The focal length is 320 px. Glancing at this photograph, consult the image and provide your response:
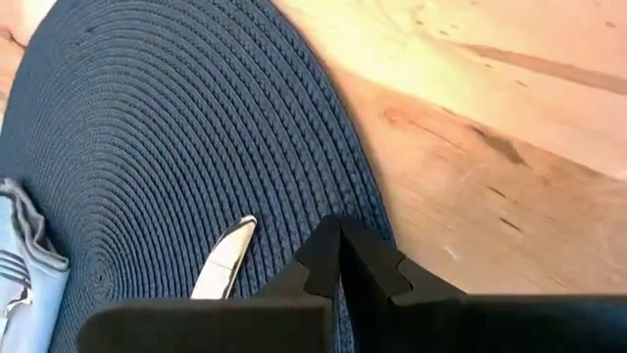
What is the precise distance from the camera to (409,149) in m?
0.088

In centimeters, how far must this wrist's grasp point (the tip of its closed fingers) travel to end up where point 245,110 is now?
5.6

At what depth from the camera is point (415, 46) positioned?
85mm

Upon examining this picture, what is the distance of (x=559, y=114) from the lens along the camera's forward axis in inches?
2.80

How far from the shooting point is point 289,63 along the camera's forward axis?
0.105 metres

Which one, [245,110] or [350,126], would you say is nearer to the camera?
[350,126]

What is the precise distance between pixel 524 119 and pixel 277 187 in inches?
2.92

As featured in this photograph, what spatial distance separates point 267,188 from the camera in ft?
0.371

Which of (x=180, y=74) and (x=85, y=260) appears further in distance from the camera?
(x=85, y=260)

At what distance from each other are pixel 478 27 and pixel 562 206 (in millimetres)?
47

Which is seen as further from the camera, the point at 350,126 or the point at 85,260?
the point at 85,260

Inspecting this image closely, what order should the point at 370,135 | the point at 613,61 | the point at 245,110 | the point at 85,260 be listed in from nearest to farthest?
the point at 613,61 → the point at 370,135 → the point at 245,110 → the point at 85,260

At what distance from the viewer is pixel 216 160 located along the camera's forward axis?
125 mm

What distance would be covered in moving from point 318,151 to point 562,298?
0.246 ft

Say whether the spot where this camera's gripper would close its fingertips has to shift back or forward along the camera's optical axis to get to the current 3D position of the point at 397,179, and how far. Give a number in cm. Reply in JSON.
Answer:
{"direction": "back", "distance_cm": 1.9}

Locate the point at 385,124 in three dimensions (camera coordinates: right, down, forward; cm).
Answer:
(2.1, -1.5, 9.1)

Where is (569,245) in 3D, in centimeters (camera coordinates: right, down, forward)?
(5.9, 1.5, 7.2)

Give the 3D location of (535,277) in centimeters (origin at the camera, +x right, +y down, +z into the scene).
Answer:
(5.4, 2.4, 7.5)

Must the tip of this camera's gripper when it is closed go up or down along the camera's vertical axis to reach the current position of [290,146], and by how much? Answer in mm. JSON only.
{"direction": "up", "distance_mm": 29}

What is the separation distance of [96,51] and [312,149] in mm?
139

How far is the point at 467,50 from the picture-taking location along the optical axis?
7.9cm

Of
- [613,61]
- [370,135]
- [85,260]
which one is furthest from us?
[85,260]

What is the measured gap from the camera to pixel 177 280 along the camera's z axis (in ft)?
0.453

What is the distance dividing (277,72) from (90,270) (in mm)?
156

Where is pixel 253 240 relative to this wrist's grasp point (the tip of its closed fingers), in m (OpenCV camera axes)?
(-0.032, 0.004, 0.007)

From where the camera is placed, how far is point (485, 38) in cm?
7.7

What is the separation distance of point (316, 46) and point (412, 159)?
4.7 centimetres
